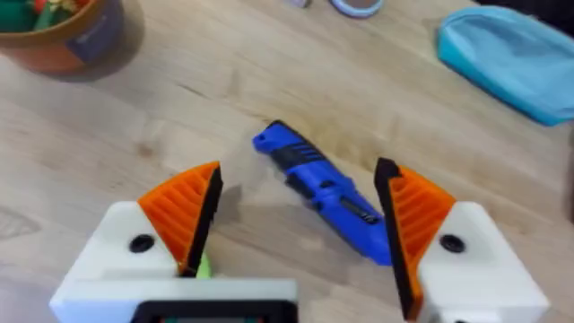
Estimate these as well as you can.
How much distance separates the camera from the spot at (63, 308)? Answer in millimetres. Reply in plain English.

Looking through the camera, the spot at (63, 308) is about 97 millimetres away.

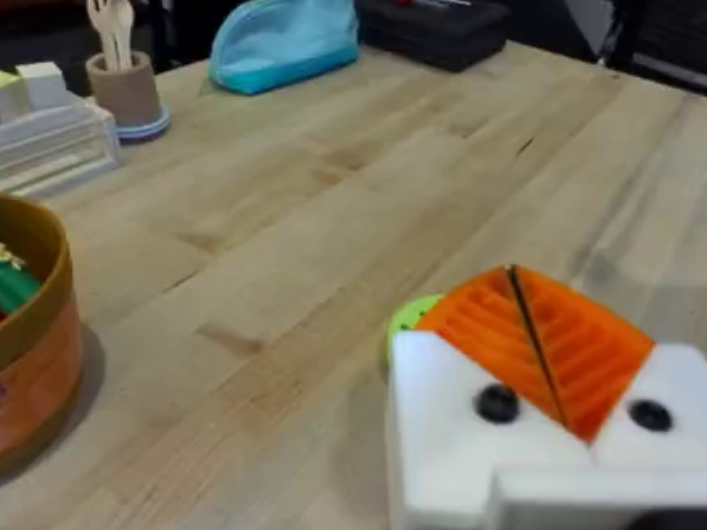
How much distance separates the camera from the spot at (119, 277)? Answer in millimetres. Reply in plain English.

Looking through the camera, the spot at (119, 277) is about 424 millimetres away.

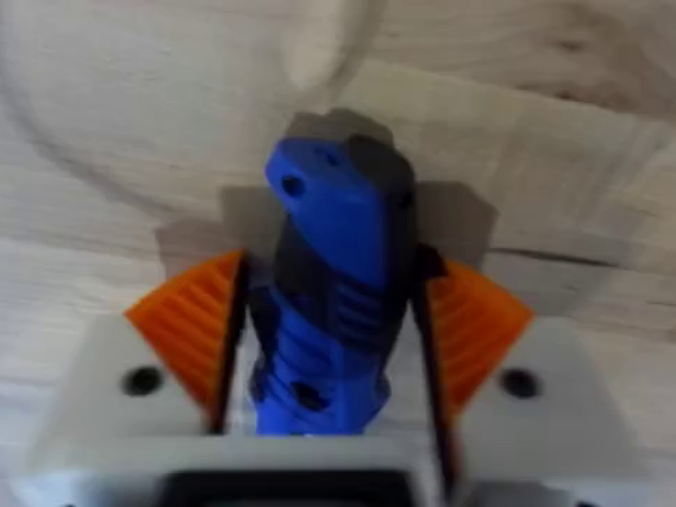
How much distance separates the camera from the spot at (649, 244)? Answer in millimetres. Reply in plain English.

Looking through the camera, the spot at (649, 244) is about 196 millimetres away.

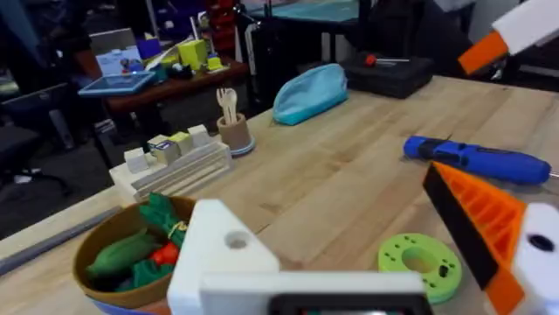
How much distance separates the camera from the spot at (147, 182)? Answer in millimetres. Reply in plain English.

Looking through the camera, the spot at (147, 182) is about 528 millimetres away.

